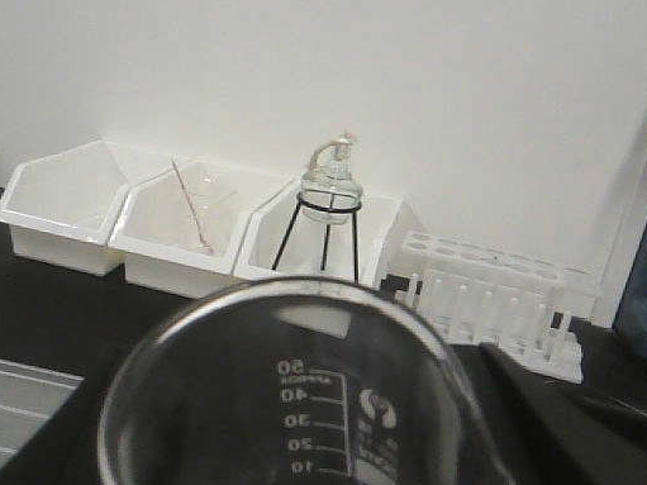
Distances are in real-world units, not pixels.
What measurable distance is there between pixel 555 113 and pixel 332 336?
75.5 centimetres

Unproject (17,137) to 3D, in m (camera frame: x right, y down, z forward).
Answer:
(-0.496, -0.171, 0.996)

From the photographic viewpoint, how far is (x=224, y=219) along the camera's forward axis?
86.6 centimetres

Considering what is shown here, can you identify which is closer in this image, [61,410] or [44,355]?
[61,410]

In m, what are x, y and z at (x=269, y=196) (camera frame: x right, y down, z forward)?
(-0.078, -0.065, 0.891)

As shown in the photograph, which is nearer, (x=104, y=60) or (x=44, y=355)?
(x=44, y=355)

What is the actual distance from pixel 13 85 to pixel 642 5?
2.906 ft

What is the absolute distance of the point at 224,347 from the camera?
11.2 cm

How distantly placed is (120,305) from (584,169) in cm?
59.1

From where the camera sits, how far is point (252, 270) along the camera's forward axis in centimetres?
70.1

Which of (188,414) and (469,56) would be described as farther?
(469,56)

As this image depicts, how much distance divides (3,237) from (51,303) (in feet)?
0.712

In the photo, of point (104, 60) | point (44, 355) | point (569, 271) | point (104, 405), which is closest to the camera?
point (104, 405)

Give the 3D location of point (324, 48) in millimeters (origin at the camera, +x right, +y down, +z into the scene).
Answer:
(2, -259, 830)

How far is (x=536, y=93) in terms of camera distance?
2.579 ft

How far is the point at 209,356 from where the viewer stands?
111mm

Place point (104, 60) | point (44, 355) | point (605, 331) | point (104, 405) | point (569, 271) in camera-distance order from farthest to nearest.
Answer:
point (104, 60), point (605, 331), point (569, 271), point (44, 355), point (104, 405)

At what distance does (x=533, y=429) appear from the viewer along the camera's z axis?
90 mm

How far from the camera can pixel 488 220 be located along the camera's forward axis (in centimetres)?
85.5

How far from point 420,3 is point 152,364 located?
767 mm

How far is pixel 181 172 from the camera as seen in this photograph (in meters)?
0.849

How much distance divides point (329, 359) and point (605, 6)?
2.502ft

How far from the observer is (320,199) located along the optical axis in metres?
0.746
